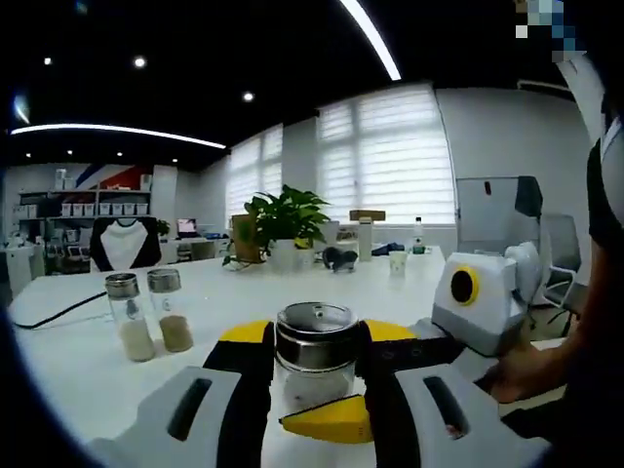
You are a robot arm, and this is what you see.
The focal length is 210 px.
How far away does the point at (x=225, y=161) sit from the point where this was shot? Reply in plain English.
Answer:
The camera is 4.01 m from the point at (x=225, y=161).
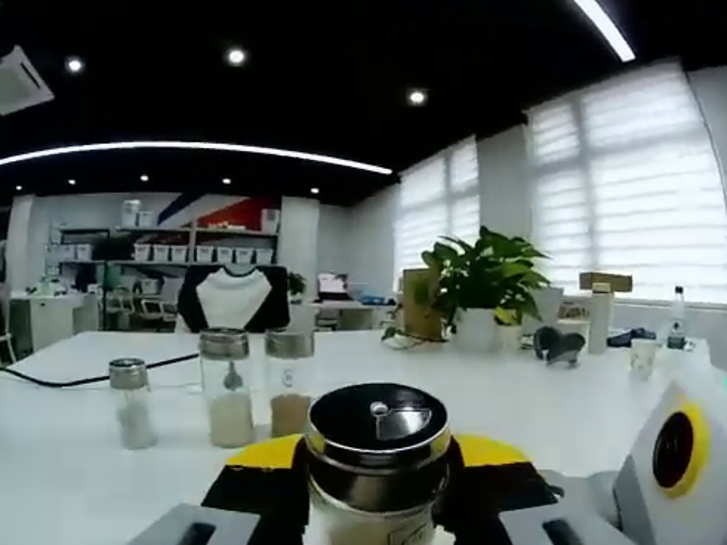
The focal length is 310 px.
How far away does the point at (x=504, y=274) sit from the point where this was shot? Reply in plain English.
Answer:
The camera is 0.75 m from the point at (x=504, y=274).
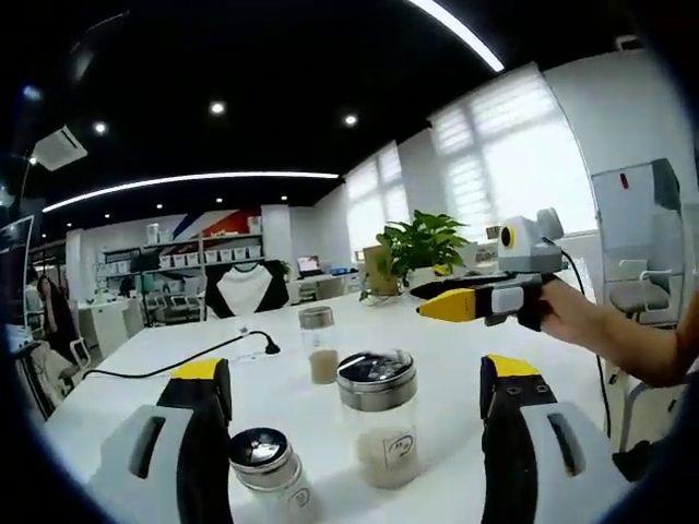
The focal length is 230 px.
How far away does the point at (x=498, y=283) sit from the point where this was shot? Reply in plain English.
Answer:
The camera is 0.19 m from the point at (x=498, y=283).
